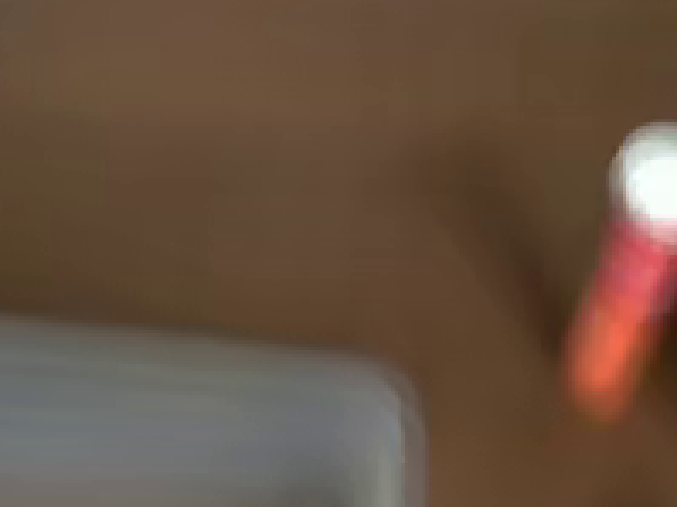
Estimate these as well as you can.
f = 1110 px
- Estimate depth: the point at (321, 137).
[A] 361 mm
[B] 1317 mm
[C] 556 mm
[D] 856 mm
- [C] 556 mm
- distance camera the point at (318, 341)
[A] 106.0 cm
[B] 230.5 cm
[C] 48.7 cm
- [C] 48.7 cm
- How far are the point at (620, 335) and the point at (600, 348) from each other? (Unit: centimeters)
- 1.3 cm
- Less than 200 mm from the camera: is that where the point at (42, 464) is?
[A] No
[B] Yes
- [A] No
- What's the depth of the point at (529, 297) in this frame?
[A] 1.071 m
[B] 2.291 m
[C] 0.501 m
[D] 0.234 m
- [C] 0.501 m
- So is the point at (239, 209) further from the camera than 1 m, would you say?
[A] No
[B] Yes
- [A] No
